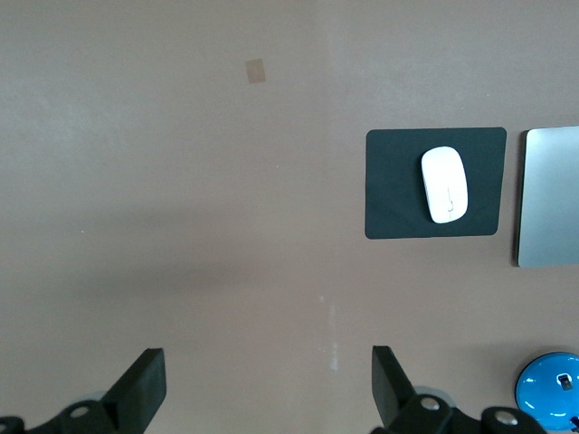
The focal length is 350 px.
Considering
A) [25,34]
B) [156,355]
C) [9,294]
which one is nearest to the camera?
[156,355]

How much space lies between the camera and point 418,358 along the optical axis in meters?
0.591

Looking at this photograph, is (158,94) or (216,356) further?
(216,356)

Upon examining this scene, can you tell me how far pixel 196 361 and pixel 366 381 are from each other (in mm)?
290

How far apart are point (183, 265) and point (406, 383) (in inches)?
18.60

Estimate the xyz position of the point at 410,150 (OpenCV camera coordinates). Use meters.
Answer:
(0.172, -0.103, 0.510)

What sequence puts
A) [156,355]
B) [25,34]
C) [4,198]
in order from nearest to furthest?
[156,355] < [25,34] < [4,198]

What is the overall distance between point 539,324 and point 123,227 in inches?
27.21

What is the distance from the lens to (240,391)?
0.598 m

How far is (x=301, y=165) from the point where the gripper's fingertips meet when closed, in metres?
0.375

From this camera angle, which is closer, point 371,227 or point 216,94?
point 216,94

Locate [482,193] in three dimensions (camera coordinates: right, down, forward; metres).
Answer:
(0.288, -0.042, 0.528)

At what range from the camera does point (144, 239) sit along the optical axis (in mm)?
530

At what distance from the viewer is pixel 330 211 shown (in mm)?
527

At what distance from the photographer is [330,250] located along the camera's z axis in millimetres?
542

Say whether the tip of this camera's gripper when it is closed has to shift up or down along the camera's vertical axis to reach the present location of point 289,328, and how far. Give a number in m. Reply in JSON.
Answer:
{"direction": "down", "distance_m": 0.114}

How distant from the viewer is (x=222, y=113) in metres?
0.490

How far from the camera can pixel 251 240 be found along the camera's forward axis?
53.5cm

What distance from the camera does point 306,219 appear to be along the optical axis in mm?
529

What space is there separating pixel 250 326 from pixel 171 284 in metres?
0.143

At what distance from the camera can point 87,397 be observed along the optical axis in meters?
0.589

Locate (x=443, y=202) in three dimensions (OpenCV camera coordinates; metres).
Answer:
(0.224, -0.027, 0.517)

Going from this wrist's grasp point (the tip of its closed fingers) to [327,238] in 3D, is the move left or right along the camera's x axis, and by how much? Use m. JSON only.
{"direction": "right", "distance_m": 0.065}

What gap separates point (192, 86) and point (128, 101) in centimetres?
9.2

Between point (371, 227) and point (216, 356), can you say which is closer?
point (371, 227)

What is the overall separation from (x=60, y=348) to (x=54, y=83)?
0.412 metres

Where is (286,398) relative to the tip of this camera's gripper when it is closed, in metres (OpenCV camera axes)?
(0.000, 0.245, 0.439)
